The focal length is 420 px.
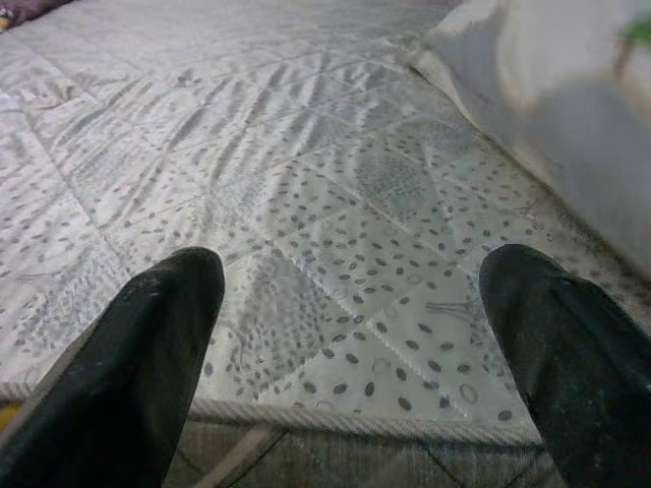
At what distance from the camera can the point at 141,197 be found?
382 millimetres

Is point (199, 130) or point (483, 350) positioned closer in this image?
point (483, 350)

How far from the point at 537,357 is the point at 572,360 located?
10 mm

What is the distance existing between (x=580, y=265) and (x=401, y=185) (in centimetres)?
16.3

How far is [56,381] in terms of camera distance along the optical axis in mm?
58

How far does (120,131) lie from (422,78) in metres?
0.419

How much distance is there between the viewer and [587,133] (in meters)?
0.269

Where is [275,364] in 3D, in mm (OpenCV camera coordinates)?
(-31, 71, 242)

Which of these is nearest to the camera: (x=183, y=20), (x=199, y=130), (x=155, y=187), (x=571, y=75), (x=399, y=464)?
(x=399, y=464)

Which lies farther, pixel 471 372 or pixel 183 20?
pixel 183 20

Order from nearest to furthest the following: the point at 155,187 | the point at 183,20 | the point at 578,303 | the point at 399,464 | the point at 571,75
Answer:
the point at 578,303 < the point at 399,464 < the point at 571,75 < the point at 155,187 < the point at 183,20

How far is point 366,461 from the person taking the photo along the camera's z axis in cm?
21.6

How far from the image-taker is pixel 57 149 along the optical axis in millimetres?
467

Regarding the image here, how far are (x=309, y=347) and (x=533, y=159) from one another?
0.793 ft

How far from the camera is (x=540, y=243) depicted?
321 millimetres

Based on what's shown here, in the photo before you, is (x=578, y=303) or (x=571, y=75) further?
(x=571, y=75)

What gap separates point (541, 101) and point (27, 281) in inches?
16.29

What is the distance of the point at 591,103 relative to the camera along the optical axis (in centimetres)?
26.8

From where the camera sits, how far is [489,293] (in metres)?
0.099

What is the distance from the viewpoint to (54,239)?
1.111ft

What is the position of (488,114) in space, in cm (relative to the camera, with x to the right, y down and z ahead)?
(17.9, -14.4, 45.7)

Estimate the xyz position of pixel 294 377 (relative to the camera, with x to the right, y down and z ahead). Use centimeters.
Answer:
(-1.9, 7.7, 23.6)
